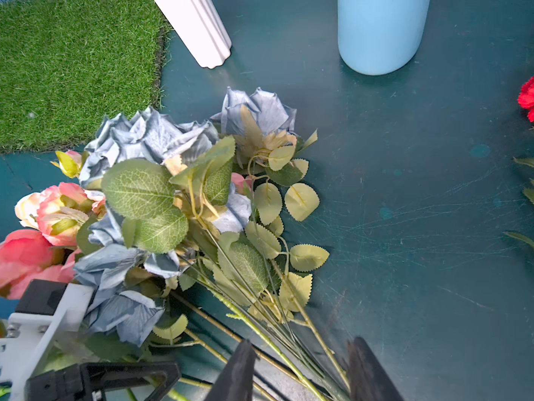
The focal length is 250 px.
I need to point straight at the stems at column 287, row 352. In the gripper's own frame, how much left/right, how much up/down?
left: 1.0 cm, down: 14.2 cm
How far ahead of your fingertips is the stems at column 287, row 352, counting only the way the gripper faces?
10.7 cm
